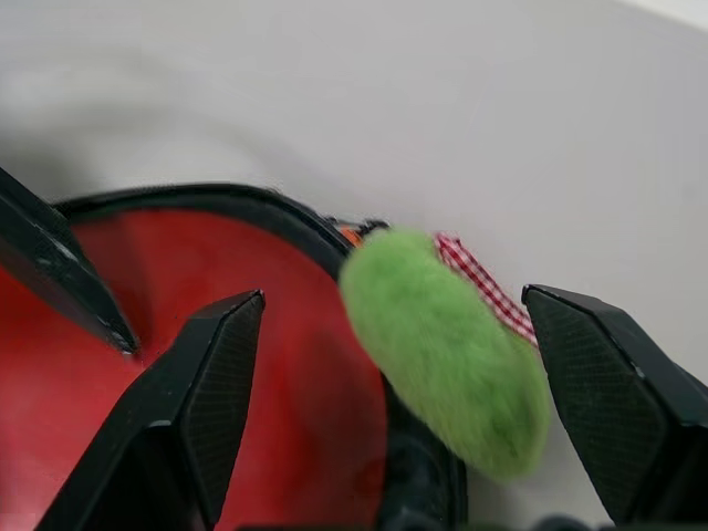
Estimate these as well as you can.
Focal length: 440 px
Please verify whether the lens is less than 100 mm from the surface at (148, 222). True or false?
False

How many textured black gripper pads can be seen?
Two textured pads can be seen.

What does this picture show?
A fuzzy green item with a red and white checked ribbon sits between black gripper fingers, next to a red object with a black rim.

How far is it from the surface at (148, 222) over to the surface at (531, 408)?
About 130 mm

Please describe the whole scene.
A rounded red object with a thick black rim lies on a pale, plain surface. A soft green fuzzy item with a red and white checked ribbon rests against its edge. Black gripper fingers reach in from the bottom and right of the view.

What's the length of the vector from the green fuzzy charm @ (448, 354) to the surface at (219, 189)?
About 97 mm

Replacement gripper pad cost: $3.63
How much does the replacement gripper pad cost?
It costs $3.63.

